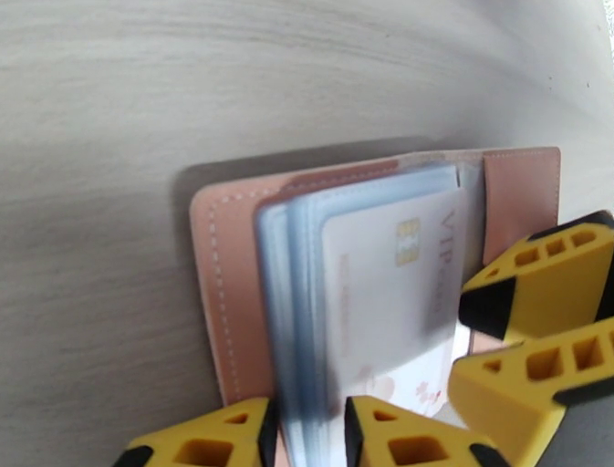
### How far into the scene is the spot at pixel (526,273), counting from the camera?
0.111 metres

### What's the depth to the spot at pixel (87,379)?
0.066 metres

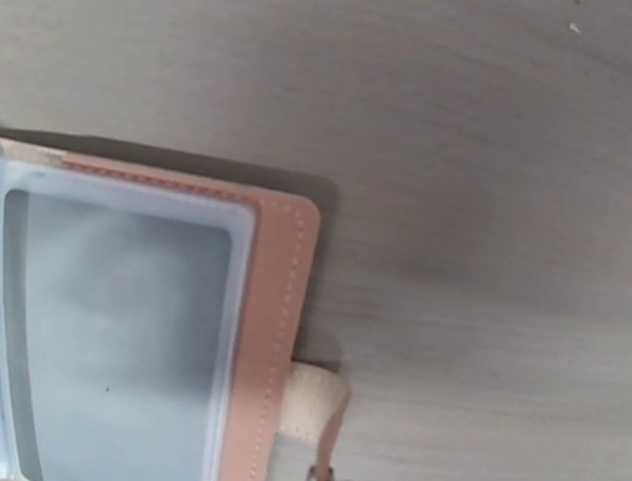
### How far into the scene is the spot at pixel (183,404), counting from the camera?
0.123 metres

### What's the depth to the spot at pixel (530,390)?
0.134 metres

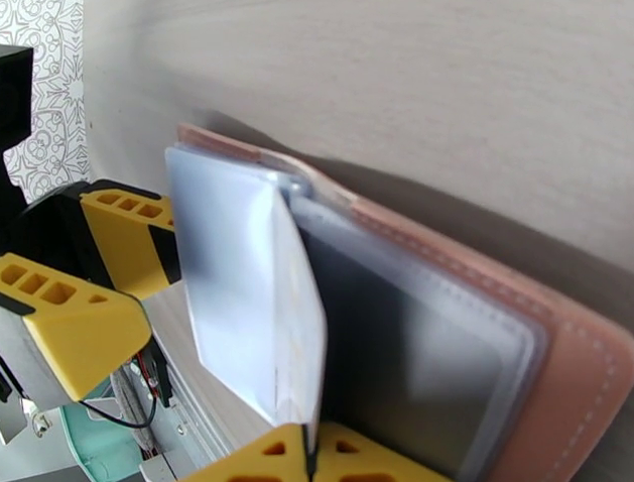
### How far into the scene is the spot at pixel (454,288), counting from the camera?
0.061 metres

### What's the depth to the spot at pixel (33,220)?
0.163 metres

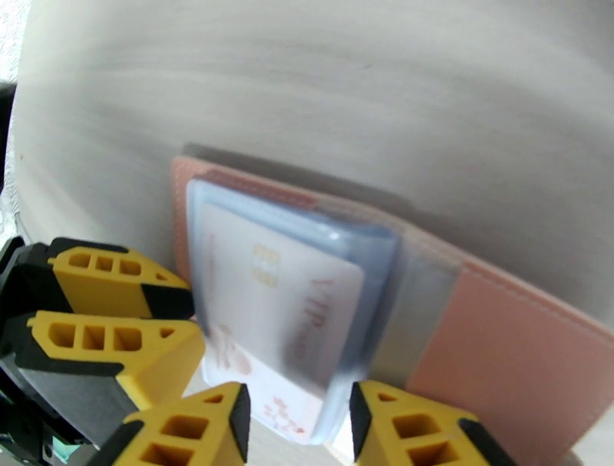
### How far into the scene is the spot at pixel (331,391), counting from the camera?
0.091 metres

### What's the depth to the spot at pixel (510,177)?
0.063 metres

